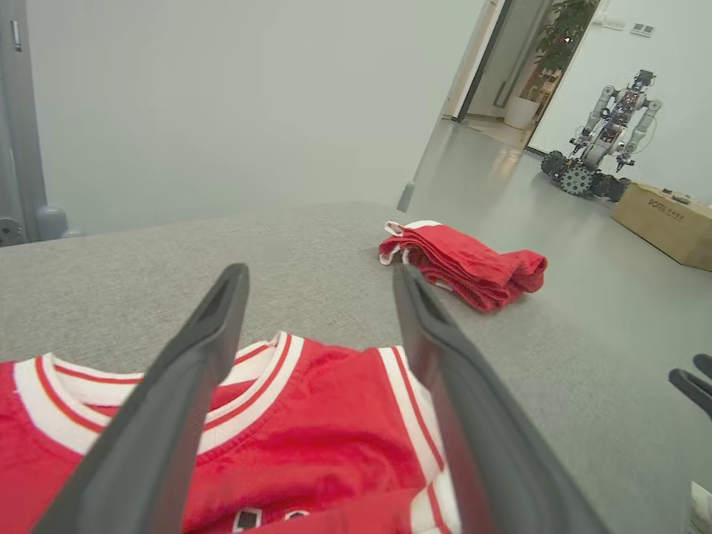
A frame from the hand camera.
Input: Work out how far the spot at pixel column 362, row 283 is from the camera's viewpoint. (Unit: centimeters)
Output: 36.4 centimeters or so.
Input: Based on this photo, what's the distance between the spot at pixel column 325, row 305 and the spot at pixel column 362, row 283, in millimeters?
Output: About 58 millimeters.
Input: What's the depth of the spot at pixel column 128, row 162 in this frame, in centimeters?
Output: 54.9 centimeters from the camera.
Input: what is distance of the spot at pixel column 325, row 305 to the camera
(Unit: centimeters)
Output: About 31.8 centimeters.
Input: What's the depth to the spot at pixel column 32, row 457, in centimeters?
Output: Depth: 14.1 centimeters.
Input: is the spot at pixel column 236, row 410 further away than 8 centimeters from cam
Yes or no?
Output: Yes
